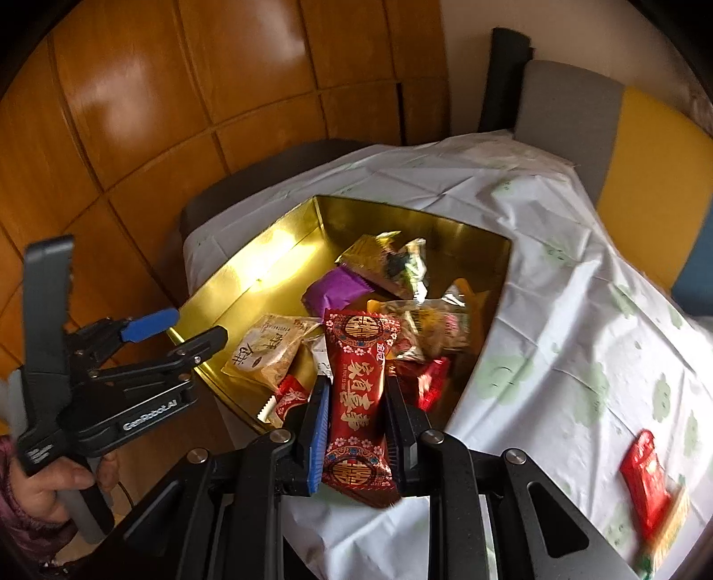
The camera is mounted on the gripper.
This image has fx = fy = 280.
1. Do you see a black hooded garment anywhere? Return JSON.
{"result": false}
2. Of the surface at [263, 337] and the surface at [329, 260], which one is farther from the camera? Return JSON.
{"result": "surface at [329, 260]"}
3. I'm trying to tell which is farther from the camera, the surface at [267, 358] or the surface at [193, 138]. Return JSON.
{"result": "surface at [193, 138]"}
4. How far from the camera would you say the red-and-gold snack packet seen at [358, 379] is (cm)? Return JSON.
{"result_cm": 11.1}
